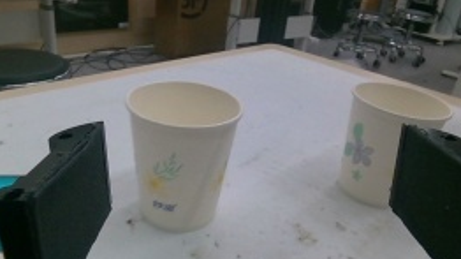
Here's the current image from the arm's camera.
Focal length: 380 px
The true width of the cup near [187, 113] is 5.6 cm.
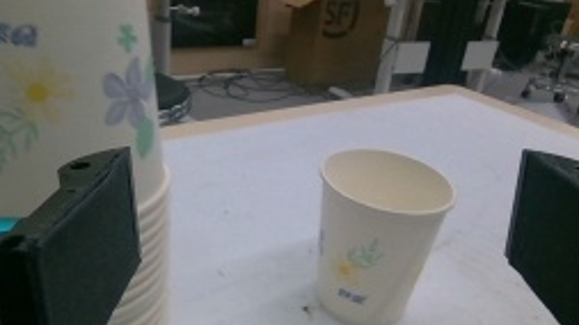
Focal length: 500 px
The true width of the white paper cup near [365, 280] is 5.6 cm.
